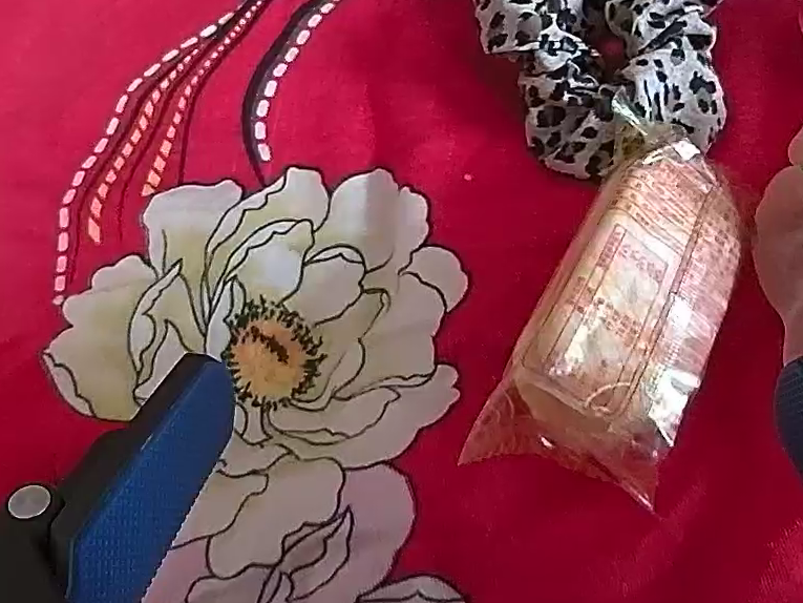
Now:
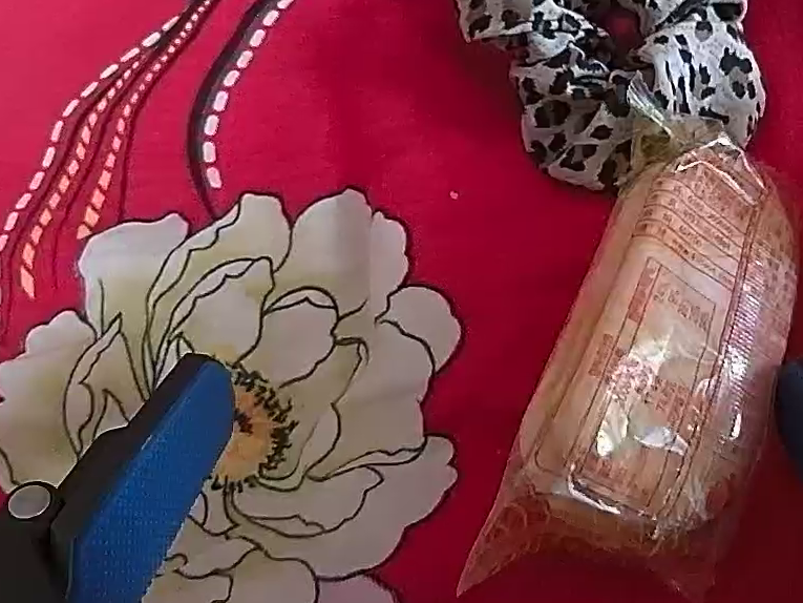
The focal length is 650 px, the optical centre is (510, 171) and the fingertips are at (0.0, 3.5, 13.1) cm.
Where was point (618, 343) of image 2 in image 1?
[589, 284]
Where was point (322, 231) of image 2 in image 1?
[355, 201]
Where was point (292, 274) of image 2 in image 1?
[329, 234]
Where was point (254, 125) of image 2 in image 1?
[299, 111]
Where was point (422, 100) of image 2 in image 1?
[443, 98]
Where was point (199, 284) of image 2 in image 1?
[251, 238]
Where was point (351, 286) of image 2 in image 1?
[377, 246]
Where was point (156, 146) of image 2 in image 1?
[214, 123]
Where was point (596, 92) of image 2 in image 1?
[587, 101]
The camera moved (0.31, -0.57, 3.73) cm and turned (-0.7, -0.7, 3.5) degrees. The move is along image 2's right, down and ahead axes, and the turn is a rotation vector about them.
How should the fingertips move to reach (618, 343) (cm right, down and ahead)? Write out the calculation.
Match in image 1: (589, 284)
Lens distortion: small
Without the rotation = (589, 284) rotated by (0.7, 0.7, -3.5) degrees = (603, 271)
Parallax in y = 271 - 343 = -72 px
Pixels from centre = 271 - 171 = 100 px
Depth = (focal length * move down - pixels from centre * move ahead) / parallax = (650 * (-0.57) - 100 * 3.73) / (-72) = (-370.5 - 373) / (-72) = -743.5 / (-72) = 10.3 cm
Right of the camera = (x - centre x) * depth / focal length = (618 - 510) * 10.3 / 650 = 1.7 cm
Down from the camera = (y - centre y) * depth / focal length = (343 - 171) * 10.3 / 650 = 2.7 cm
Offset = (right, down, depth) - fingertips = (1.7, 2.7, 10.3) - (0.0, 3.5, 13.1) = (1.7, -0.8, -2.8) cm
Between the fingers? maybe
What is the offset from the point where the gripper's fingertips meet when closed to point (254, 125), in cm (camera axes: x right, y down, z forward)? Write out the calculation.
Match in image 1: (299, 111)
Lens distortion: too large to triangulate
Estimated depth: about 17.4 cm
Right of the camera: about -7.3 cm
Down from the camera: about -1.3 cm
Offset = (right, down, depth) - fingertips = (-7.3, -1.3, 17.4) - (0.0, 3.5, 13.1) = (-7.3, -4.8, 4.3) cm
Between the fingers? no
